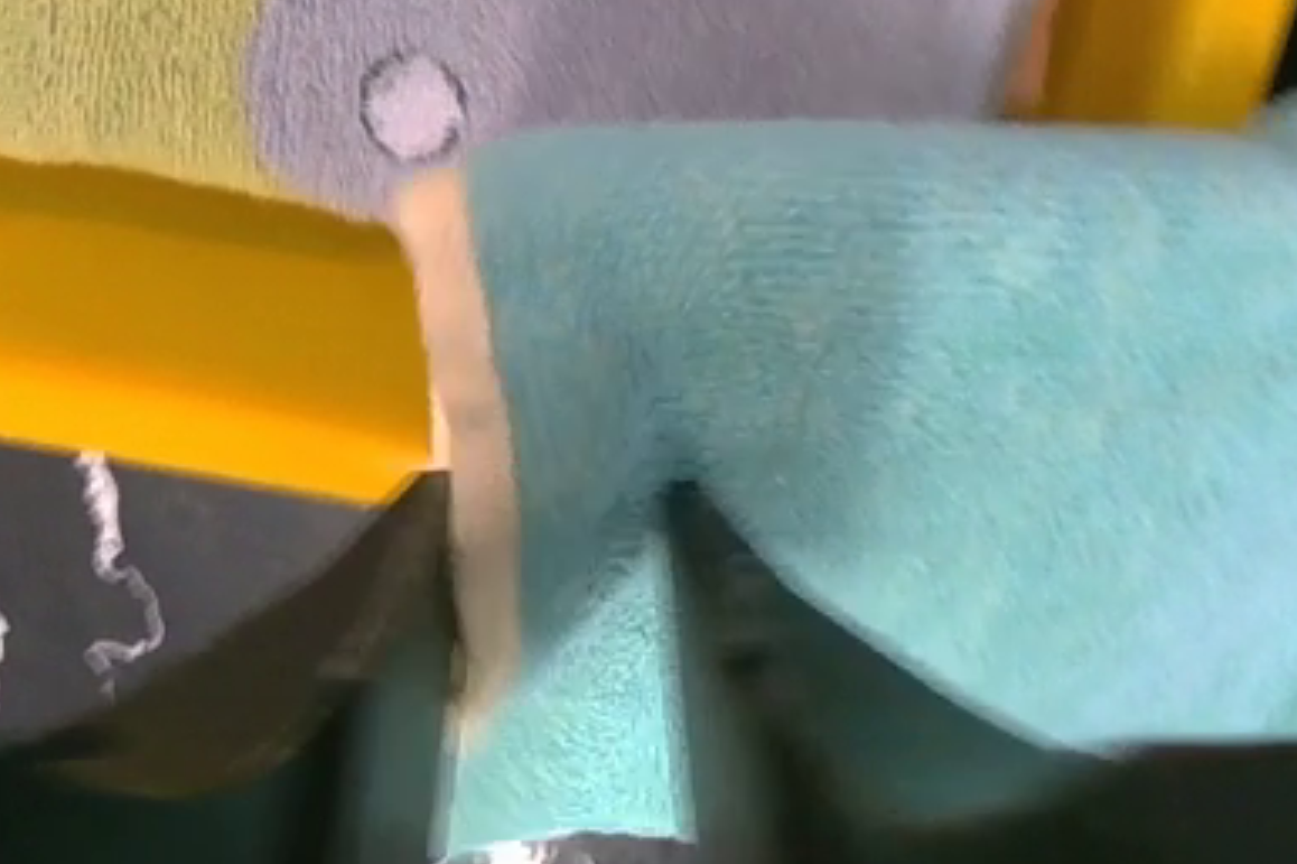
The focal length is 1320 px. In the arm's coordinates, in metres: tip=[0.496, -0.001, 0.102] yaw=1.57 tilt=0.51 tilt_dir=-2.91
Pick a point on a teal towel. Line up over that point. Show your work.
Teal towel: at (1154, 432)
Going straight down, the gripper lands at: (562, 511)
Gap right in the image ≈ 0.068 m
Gap up in the image ≈ 0.008 m
Image right, in the arm's axes = (cos(yaw), sin(yaw)) = (cos(1.57), sin(1.57)) = (0.001, 1.000)
Image up, in the arm's axes = (-sin(yaw), cos(yaw)) = (-1.000, 0.001)
Move = gap right · image right + gap up · image up = 0.068 · (0.001, 1.000) + 0.008 · (-1.000, 0.001) = (-0.008, 0.068) m
New position = tip + move = (0.496, -0.001) + (-0.008, 0.068) = (0.488, 0.067) m
Distance to move = √((-0.008)² + 0.068²) = 0.068 m
Lined up before moving (within 0.02 m)? 0.068 ≥ 0.02, so no
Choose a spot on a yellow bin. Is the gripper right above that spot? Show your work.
Yellow bin: at (152, 321)
Going straight down, the gripper lands at: (562, 511)
Gap right in the image ≈ -0.065 m
Gap up in the image ≈ 0.005 m
Image right, in the arm's axes = (cos(yaw), sin(yaw)) = (cos(1.57), sin(1.57)) = (0.001, 1.000)
Image up, in the arm's axes = (-sin(yaw), cos(yaw)) = (-1.000, 0.001)
Move = gap right · image right + gap up · image up = -0.065 · (0.001, 1.000) + 0.005 · (-1.000, 0.001) = (-0.005, -0.065) m
New position = tip + move = (0.496, -0.001) + (-0.005, -0.065) = (0.491, -0.066) m
Distance to move = √((-0.005)² + (-0.065)²) = 0.065 m
Lined up (within 0.02 m)? 0.065 ≥ 0.02, so no
